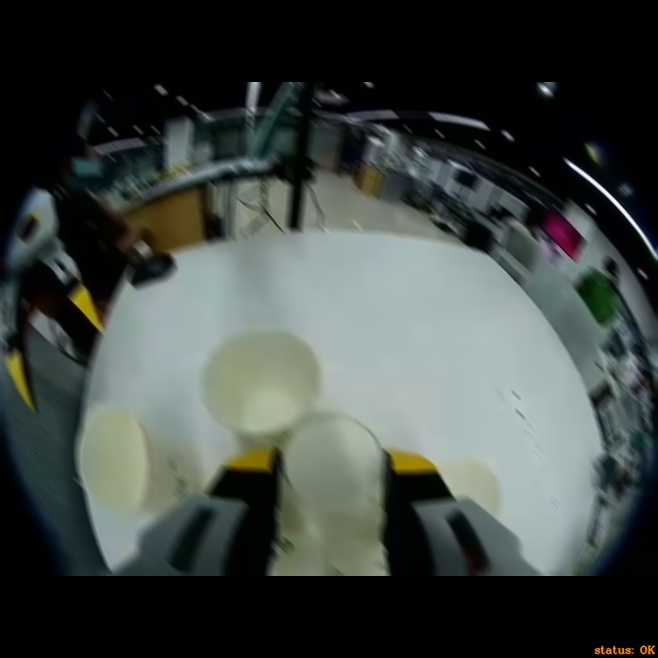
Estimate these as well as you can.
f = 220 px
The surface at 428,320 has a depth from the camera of 12.4 inches.
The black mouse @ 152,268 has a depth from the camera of 10.4 inches.
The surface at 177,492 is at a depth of 4.8 inches.
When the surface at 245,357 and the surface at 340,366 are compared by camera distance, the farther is the surface at 340,366.
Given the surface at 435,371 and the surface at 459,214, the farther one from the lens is the surface at 459,214.
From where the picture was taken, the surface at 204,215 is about 49.5 inches away.
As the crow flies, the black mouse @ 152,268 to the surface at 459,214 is 187.9 inches.
